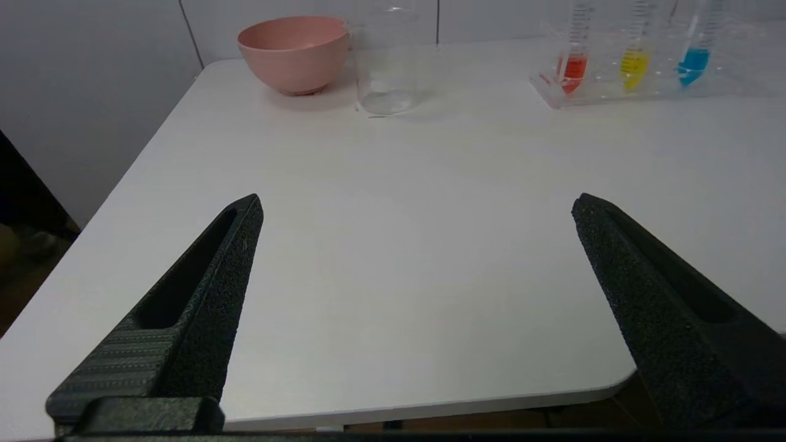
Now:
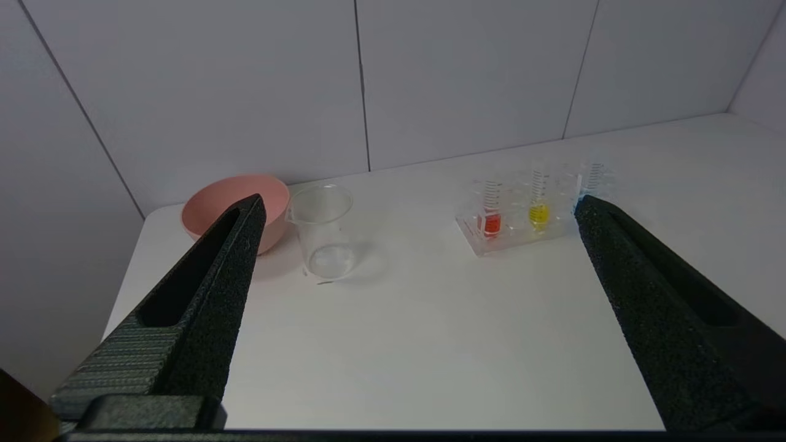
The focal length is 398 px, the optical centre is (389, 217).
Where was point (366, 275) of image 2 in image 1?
[423, 114]
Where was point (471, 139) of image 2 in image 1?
[556, 16]
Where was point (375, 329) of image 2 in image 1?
[427, 154]
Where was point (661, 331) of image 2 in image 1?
on the gripper
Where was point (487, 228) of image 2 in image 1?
[569, 73]
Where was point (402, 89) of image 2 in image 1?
out of view
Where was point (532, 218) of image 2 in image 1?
[624, 69]
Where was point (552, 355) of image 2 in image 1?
[639, 190]
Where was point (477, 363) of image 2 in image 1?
[543, 189]
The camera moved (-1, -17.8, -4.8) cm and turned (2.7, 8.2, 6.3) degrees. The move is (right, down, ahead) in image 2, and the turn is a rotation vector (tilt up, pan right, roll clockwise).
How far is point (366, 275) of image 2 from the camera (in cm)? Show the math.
Same point in image 1: (423, 114)
Lens distortion: small
Corrected for the turn = (423, 114) rotated by (-2.7, -8.2, -6.3) degrees = (356, 134)
Disparity in y = 134 - 275 = -141 px
Pixels from centre = 134 - 217 = -83 px
Depth = (focal length × move down - pixels from centre × move ahead) / disparity = (398 × (-17.8) - (-83) × (-4.8)) / (-141) = (-7084.4 - 398.4) / (-141) = -7482.8 / (-141) = 53.1 cm
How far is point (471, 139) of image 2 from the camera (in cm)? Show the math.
Same point in image 1: (556, 16)
Lens distortion: small
Corrected for the turn = (556, 16) rotated by (-2.7, -8.2, -6.3) degrees = (469, 34)
Disparity in y = 34 - 139 = -105 px
Pixels from centre = 34 - 217 = -183 px
Depth = (focal length × move down - pixels from centre × move ahead) / disparity = (398 × (-17.8) - (-183) × (-4.8)) / (-105) = (-7084.4 - 878.4) / (-105) = -7962.8 / (-105) = 75.8 cm
